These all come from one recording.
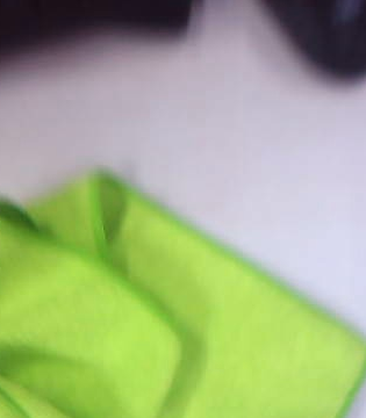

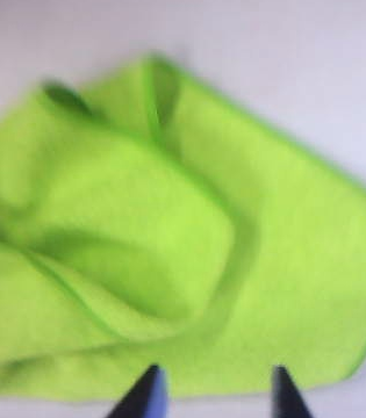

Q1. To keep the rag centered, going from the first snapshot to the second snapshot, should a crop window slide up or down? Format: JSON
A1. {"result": "up"}

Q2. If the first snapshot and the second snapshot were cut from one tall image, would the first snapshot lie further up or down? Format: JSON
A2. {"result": "up"}

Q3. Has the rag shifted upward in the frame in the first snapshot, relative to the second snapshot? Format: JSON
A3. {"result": "no"}

